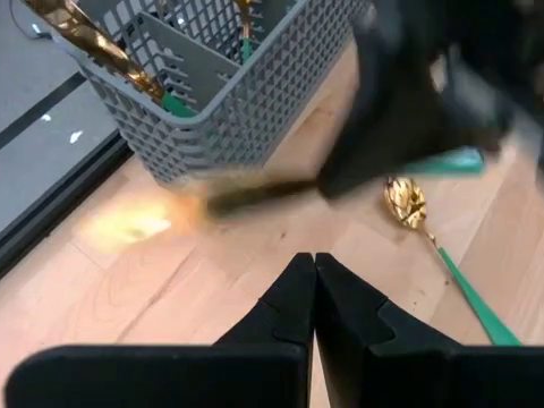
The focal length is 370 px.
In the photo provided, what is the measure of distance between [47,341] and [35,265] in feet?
0.222

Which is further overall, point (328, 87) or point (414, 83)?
point (328, 87)

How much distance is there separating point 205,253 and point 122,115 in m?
0.129

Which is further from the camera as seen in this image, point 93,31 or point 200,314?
point 200,314

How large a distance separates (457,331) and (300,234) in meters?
0.144

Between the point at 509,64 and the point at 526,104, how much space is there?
17 mm

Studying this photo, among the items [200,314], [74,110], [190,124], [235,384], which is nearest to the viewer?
[235,384]

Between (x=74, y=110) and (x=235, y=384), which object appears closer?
(x=235, y=384)

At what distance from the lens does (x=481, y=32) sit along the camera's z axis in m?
0.127

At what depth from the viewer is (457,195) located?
0.327 m

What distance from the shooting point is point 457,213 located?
31.9 cm

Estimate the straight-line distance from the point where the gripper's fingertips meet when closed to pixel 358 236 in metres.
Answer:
0.215

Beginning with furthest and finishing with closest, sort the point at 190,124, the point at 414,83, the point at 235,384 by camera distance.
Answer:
the point at 190,124
the point at 414,83
the point at 235,384

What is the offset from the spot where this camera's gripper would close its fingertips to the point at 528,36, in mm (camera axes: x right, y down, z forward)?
(73, -76, 11)

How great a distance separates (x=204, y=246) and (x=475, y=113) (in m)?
0.237

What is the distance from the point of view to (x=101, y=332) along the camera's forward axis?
29.0 centimetres

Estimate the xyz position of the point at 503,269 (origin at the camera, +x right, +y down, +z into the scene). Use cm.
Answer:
(19.1, 5.4, 29.5)

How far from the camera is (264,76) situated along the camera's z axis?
10.25 inches

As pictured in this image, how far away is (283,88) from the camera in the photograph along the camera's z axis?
11.91 inches

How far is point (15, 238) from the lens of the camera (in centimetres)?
31.1

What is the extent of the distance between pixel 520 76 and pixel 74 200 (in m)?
0.344

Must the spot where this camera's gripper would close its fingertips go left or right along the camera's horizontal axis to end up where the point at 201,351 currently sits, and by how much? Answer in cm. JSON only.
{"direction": "left", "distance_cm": 2.0}

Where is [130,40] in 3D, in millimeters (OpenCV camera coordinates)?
(-96, -111, 252)

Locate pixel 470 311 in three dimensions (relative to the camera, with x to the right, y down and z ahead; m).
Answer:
(0.156, 0.084, 0.281)

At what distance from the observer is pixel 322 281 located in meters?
0.089

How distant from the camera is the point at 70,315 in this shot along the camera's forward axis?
0.297 m

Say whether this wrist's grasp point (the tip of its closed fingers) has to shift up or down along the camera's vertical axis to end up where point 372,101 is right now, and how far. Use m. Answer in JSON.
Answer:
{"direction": "up", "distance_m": 0.065}
